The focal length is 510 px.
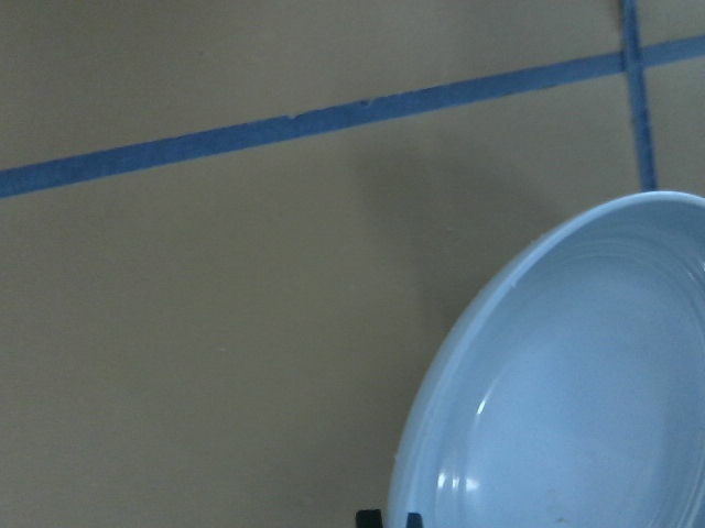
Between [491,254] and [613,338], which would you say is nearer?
[613,338]

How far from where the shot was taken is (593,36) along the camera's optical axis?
10.40 inches

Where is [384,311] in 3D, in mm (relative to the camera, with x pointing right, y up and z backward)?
(15, -22, -247)

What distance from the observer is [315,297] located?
23.8 centimetres

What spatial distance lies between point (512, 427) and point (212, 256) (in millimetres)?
142

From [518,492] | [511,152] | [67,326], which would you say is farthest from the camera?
[511,152]

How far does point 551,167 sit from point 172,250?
19.0 cm

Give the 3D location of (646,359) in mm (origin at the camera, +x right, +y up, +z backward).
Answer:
(119, -38, -208)

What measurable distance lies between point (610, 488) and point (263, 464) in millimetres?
149

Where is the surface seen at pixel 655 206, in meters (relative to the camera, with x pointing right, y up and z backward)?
(0.107, 0.022, -0.181)

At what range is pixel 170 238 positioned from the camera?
0.723 ft

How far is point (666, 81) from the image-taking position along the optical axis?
0.914ft

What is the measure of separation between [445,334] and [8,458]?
20.0 centimetres

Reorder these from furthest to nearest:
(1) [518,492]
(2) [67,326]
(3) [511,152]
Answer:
1. (3) [511,152]
2. (2) [67,326]
3. (1) [518,492]

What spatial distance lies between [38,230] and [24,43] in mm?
74

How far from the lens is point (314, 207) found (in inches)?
9.24

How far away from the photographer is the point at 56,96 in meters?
0.206

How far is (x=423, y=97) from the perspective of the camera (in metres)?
0.244

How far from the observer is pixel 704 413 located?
217 mm

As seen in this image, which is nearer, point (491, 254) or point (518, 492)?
point (518, 492)

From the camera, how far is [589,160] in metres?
0.270

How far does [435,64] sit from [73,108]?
160 millimetres

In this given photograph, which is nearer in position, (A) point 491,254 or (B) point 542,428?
(B) point 542,428
